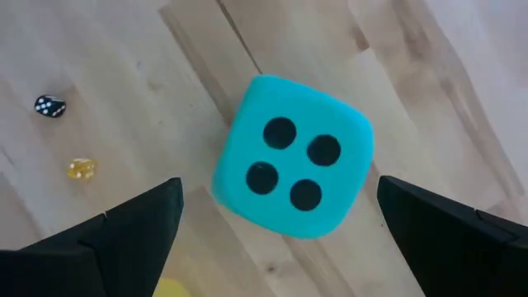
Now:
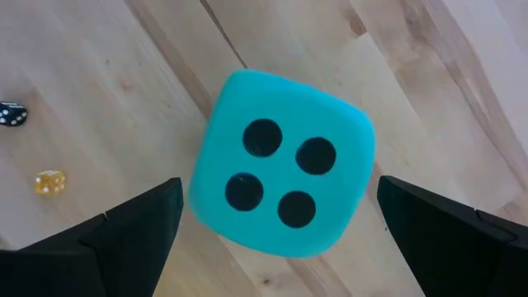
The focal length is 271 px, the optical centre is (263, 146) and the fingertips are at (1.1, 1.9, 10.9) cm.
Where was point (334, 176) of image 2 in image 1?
[338, 168]
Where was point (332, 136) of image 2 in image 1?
[338, 134]
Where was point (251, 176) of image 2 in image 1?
[268, 164]
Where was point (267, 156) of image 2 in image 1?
[283, 149]
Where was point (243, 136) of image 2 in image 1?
[264, 131]
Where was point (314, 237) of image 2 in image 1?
[320, 219]
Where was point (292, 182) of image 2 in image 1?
[303, 172]
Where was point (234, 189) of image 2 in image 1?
[254, 175]
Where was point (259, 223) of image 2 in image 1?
[274, 205]
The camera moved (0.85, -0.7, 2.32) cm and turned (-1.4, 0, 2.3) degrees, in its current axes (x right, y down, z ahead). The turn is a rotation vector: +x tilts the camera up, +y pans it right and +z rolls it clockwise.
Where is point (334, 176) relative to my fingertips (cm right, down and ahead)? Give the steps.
In image 1: (338, 168)
Lens distortion: small
Without the rotation = (338, 168) rotated by (1.4, 0, -2.3) degrees = (339, 158)
Parallax in y = 158 - 176 = -18 px
Pixels from centre = 158 - 146 = 12 px
Depth = (focal length · move down - pixels from centre · move ahead) / parallax = (271 · (-0.7) - 12 · 2.32) / (-18) = (-189.7 - 27.84) / (-18) = -217.54 / (-18) = 12.1 cm
Right of the camera = (x - centre x) · depth / focal length = (334 - 263) · 12.1 / 271 = 3.2 cm
Down from the camera = (y - centre y) · depth / focal length = (176 - 146) · 12.1 / 271 = 1.3 cm
From the fingertips = (right, down, depth) - fingertips = (3.2, 1.3, 12.1) - (1.1, 1.9, 10.9) = (2.1, -0.6, 1.2) cm
If I closed now, would that point be between the fingertips? maybe
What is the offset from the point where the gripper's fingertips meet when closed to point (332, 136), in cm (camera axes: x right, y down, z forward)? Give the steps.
In image 1: (338, 134)
Lens distortion: small
Without the rotation = (338, 134) rotated by (1.4, 0, -2.3) degrees = (337, 124)
Parallax in y = 124 - 136 = -12 px
Pixels from centre = 124 - 146 = -22 px
Depth = (focal length · move down - pixels from centre · move ahead) / parallax = (271 · (-0.7) - (-22) · 2.32) / (-12) = (-189.7 - (-51.04)) / (-12) = -138.66 / (-12) = 11.6 cm
Right of the camera = (x - centre x) · depth / focal length = (332 - 263) · 11.6 / 271 = 3.0 cm
Down from the camera = (y - centre y) · depth / focal length = (136 - 146) · 11.6 / 271 = -0.4 cm
From the fingertips = (right, down, depth) - fingertips = (3.0, -0.4, 11.6) - (1.1, 1.9, 10.9) = (1.9, -2.3, 0.7) cm
If I closed now, would that point be between the fingertips? no
